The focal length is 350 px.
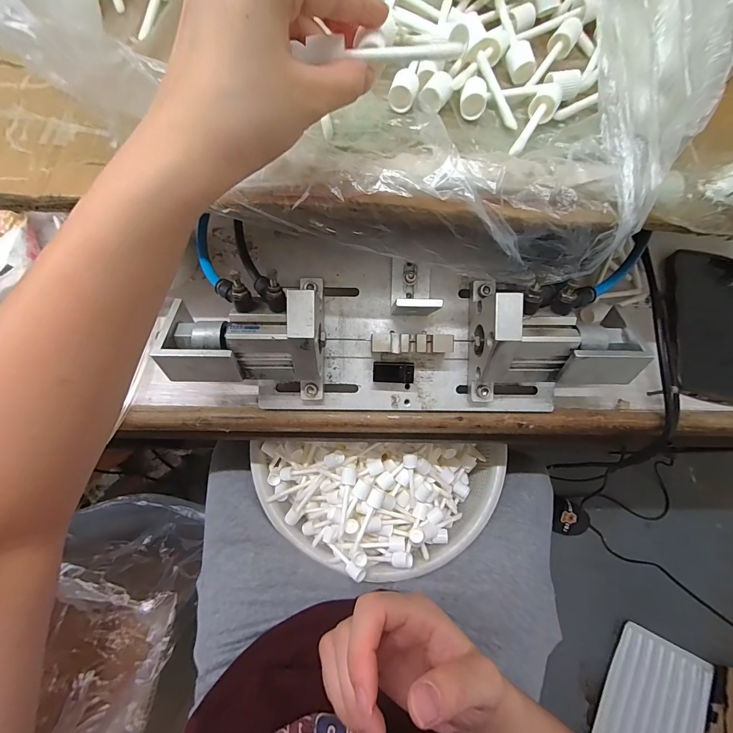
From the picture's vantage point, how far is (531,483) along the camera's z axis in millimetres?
534

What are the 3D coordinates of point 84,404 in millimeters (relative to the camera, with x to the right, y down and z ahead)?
(-128, 17, 159)

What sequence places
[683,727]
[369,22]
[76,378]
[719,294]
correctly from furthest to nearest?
[683,727] > [719,294] > [369,22] > [76,378]

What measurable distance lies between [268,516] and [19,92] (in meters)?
0.473

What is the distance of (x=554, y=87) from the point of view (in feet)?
0.827

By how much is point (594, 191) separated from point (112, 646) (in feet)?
3.790

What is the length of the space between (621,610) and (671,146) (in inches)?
46.75

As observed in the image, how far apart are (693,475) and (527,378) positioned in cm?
116.6

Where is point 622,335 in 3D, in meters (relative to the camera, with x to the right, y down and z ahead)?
(0.213, -0.026, 0.291)

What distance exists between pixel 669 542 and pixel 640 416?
96.8 centimetres

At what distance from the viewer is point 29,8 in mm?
164

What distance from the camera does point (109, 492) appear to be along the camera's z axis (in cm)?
90.9

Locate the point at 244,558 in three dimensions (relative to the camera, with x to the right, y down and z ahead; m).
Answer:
(-0.152, 0.239, 0.436)

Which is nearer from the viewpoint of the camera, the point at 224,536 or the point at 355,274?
the point at 355,274

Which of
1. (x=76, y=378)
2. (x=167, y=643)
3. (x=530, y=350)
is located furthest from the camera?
(x=167, y=643)

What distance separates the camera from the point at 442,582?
435mm

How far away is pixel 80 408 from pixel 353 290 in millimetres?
224

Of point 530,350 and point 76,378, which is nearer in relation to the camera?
point 76,378

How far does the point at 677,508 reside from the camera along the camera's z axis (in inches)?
39.27

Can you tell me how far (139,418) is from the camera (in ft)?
1.103

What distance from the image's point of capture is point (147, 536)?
24.45 inches

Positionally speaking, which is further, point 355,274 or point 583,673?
point 583,673

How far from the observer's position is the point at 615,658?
91.4 centimetres
